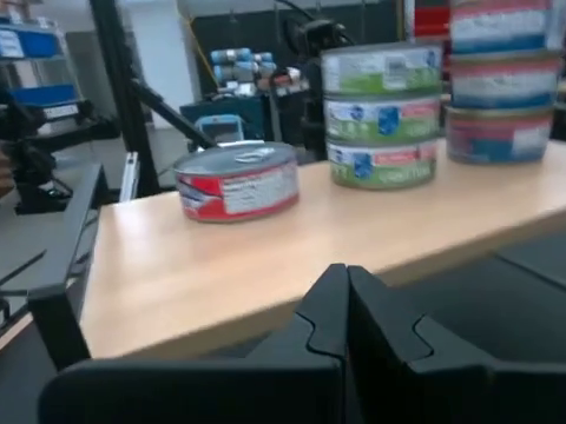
Depth ordering question: the surface at (262,275) in front of the surface at (316,196) relative to the camera?
Options: Yes | No
=> Yes
Quick one: depth of the surface at (554,146)?
Options: 0.328 m | 0.669 m | 0.079 m | 0.161 m
=> 0.328 m
I'm trying to tell which is farther from the camera, the surface at (199,78) or the surface at (258,254).
Options: the surface at (199,78) | the surface at (258,254)
=> the surface at (199,78)
In this picture, how far from the camera is the surface at (339,63)?
Options: 0.123 m | 0.253 m | 0.522 m | 1.075 m
=> 0.253 m
how far away is the surface at (468,179) from the camera in this shot
Options: 0.145 m | 0.270 m
=> 0.270 m
